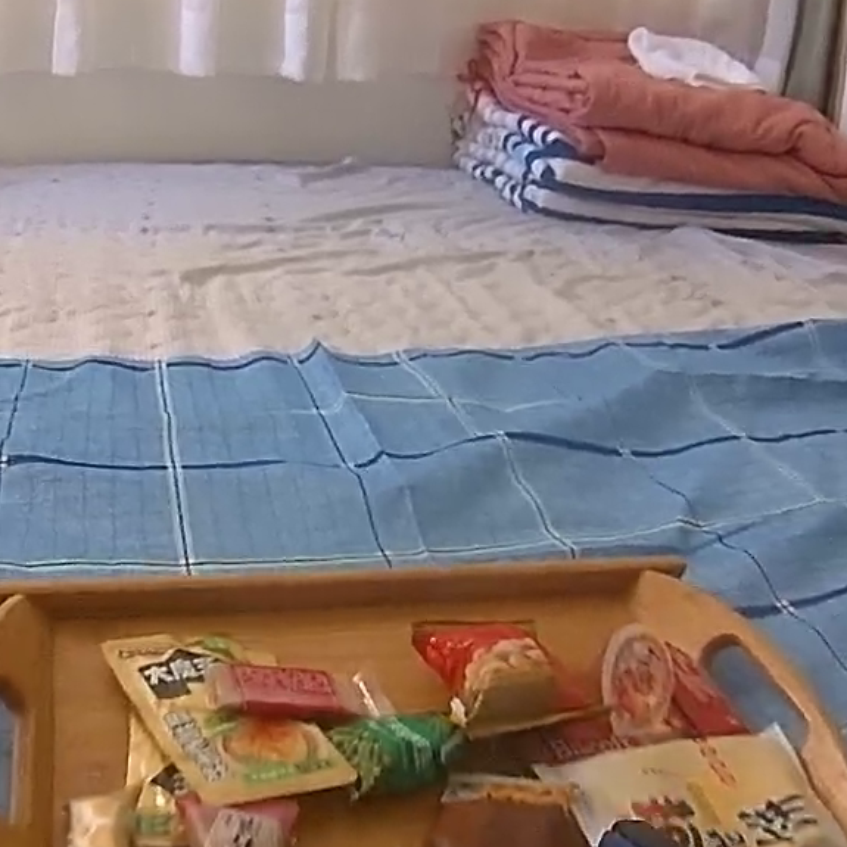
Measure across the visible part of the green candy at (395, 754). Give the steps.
True size ≈ 4.5 cm
Opposite edges: (345, 760), (457, 747)
Size in the image = √((457 − 345)² + (760 − 747)²) = 113 px
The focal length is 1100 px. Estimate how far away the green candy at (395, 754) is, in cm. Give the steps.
Distance = focal length × true size ÷ size in the image = 1100 × 4.5 ÷ 113 = 43.8 cm
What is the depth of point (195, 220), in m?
1.301
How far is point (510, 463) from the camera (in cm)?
70.1
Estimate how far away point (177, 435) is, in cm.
73.6
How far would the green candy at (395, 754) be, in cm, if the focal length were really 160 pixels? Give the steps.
Distance = focal length × true size ÷ size in the image = 160 × 4.5 ÷ 113 = 6.4 cm
